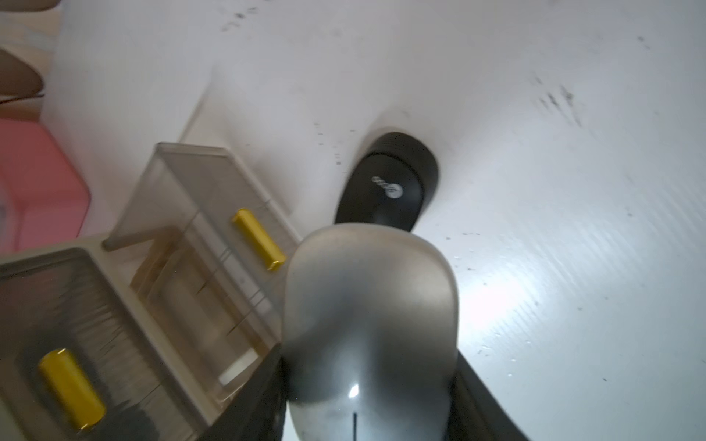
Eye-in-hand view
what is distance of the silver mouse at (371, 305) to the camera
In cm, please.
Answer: 7.7
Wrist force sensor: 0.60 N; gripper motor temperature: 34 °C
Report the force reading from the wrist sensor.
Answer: 0.60 N
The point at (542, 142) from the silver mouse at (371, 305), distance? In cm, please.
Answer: 15.4
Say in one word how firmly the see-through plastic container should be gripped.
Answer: Gently
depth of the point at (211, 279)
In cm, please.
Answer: 27.9
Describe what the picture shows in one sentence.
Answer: A smooth, rounded silver-grey object is between dark gripper fingers above a scuffed pale surface, with a small black object and a see-through organiser with yellow handles nearby.
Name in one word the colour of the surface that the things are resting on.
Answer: White
